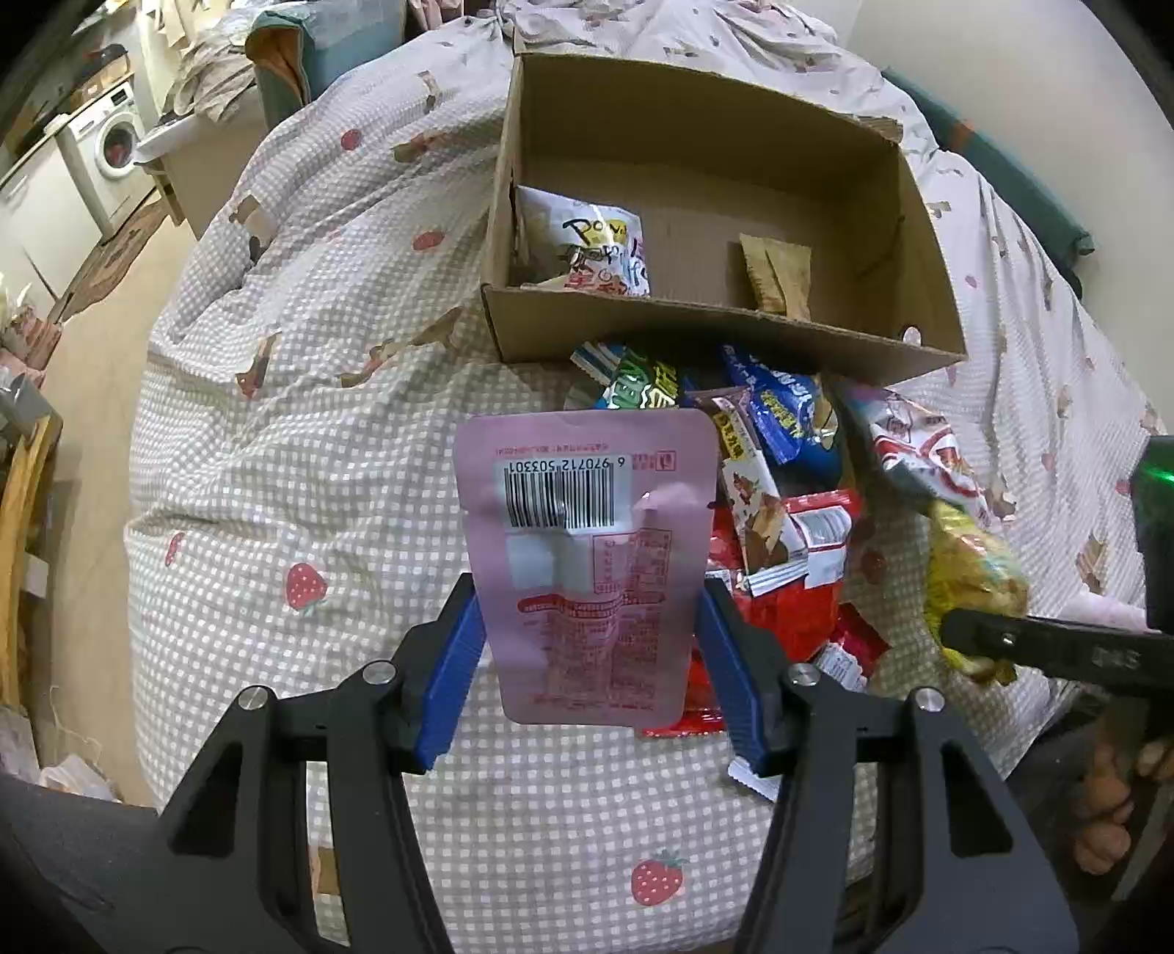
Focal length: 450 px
**I'm about to grab the pink pouch at pixel (588, 514). How wide is it?**
roughly 5.5 centimeters

**For this image, determine the depth of the pink pouch at pixel (588, 514).**
roughly 9.9 centimeters

